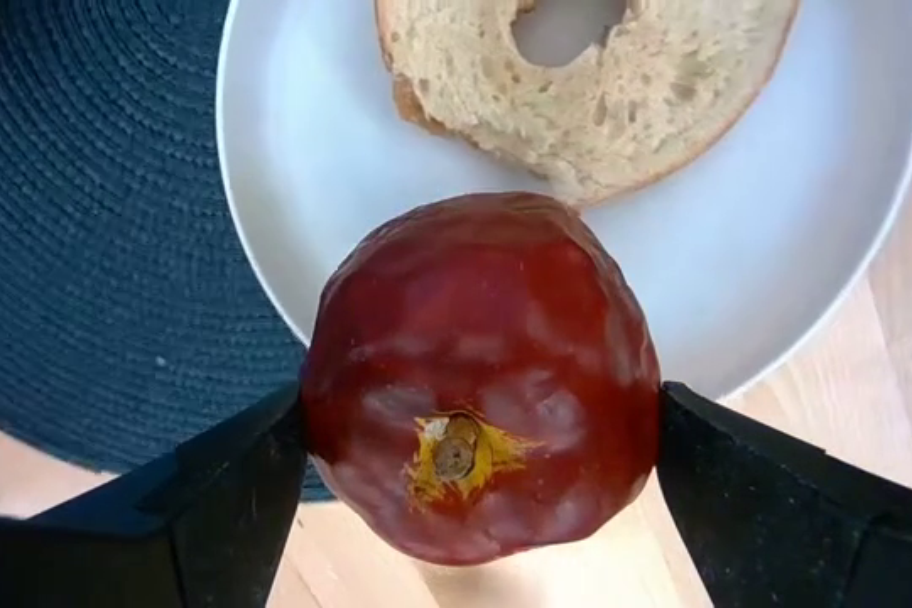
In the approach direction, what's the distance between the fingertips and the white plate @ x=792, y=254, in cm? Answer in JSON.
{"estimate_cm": 6}
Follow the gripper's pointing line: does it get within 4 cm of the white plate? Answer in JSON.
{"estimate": false}
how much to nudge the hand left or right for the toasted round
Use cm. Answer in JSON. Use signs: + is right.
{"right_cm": 4}
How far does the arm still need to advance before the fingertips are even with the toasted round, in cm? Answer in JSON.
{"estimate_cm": 5}
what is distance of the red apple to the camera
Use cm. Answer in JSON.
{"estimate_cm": 8}
